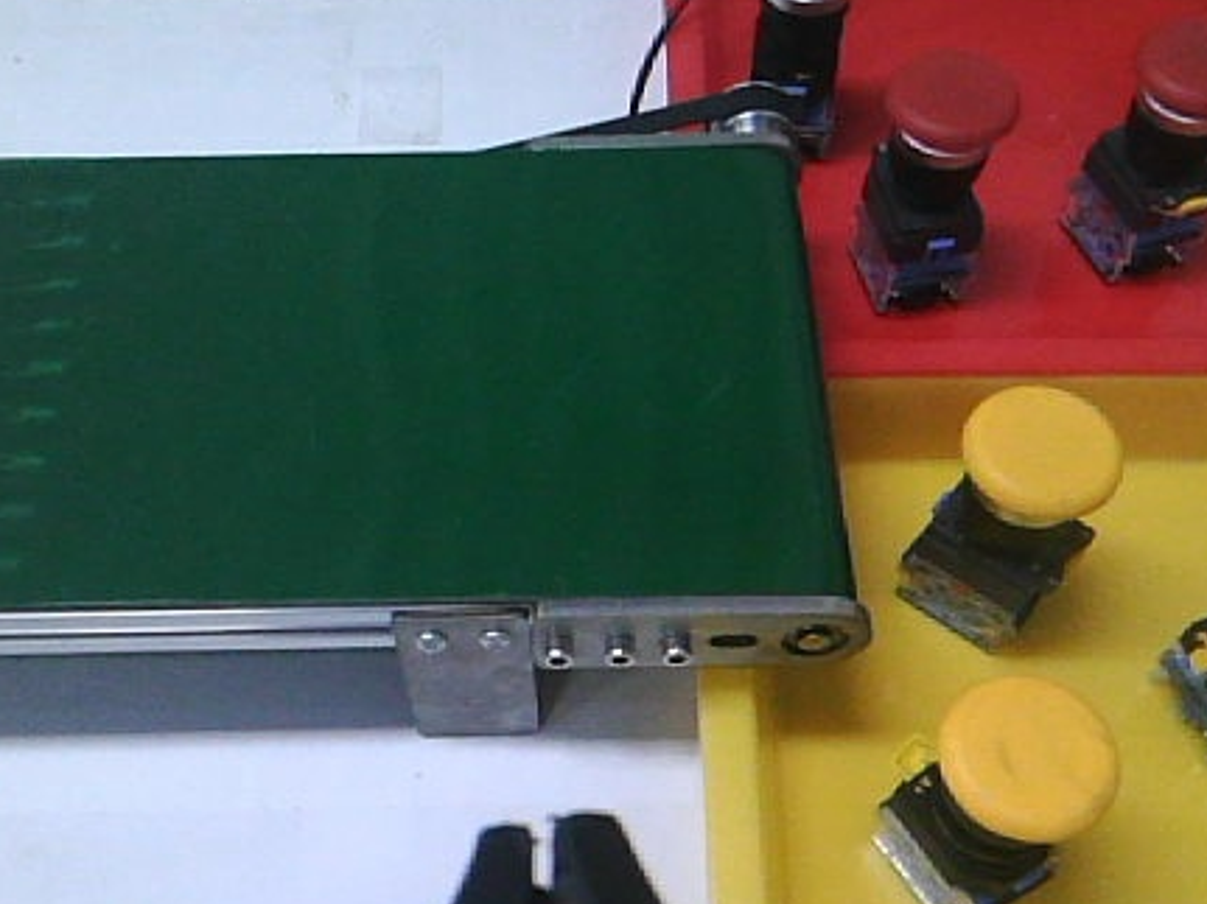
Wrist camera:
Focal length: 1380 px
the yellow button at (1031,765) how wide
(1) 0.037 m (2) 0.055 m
(1)
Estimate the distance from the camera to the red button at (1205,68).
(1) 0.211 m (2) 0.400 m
(2)
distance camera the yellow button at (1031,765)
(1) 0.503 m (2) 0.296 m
(2)
